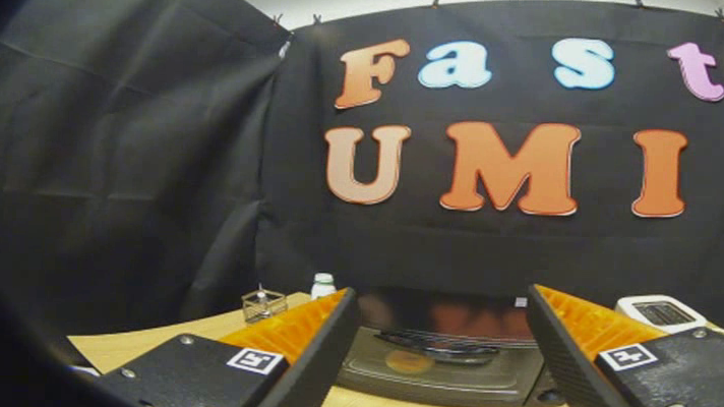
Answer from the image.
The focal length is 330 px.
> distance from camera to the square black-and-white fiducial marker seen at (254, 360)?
8.5 cm.
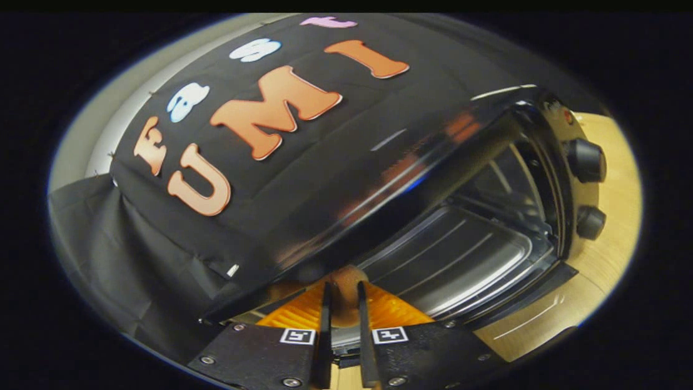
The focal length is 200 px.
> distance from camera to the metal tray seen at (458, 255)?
17.1 cm.
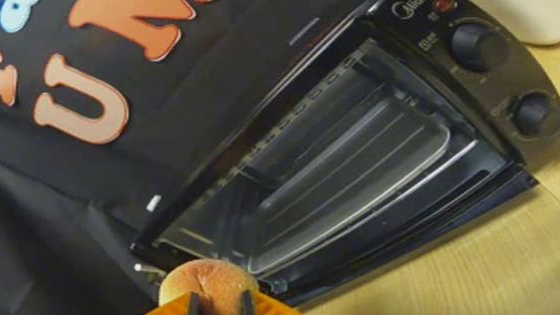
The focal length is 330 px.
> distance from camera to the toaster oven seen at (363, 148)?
33.5 cm.
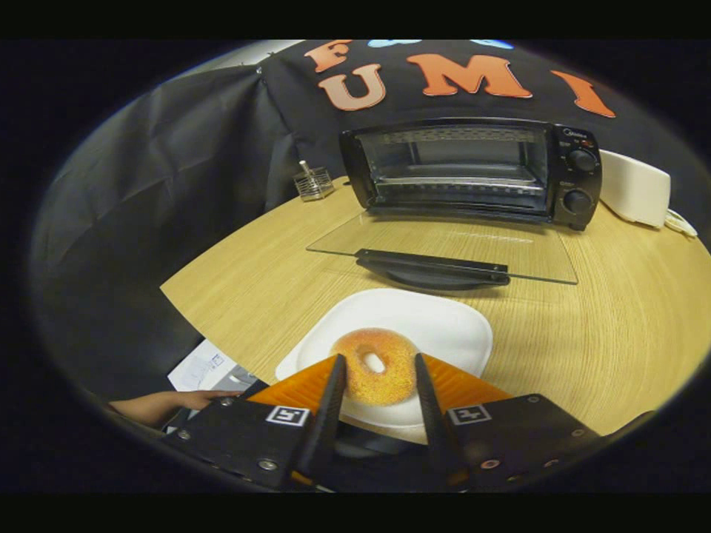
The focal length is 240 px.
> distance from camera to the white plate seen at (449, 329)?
19.4 cm.
